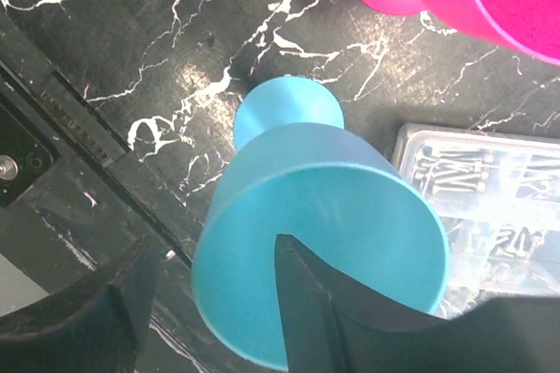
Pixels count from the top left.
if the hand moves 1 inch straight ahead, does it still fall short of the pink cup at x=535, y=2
Yes
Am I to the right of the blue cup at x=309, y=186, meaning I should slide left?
No
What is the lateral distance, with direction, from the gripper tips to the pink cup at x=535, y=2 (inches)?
Right 4.1 inches
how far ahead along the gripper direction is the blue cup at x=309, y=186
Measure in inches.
2.2 inches
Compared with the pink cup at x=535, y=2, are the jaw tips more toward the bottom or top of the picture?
Bottom
